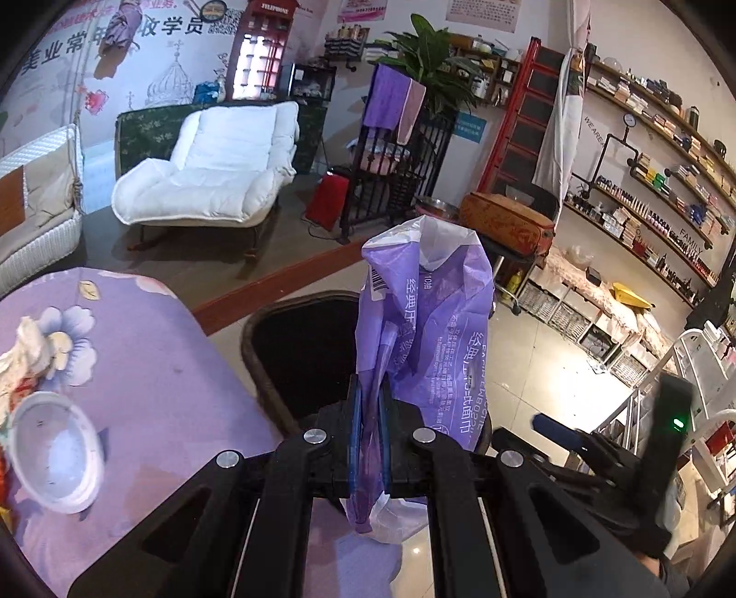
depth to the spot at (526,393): 44.7 inches
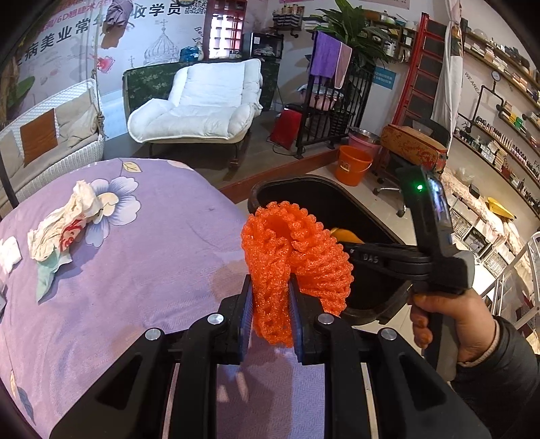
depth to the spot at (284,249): 4.9 inches
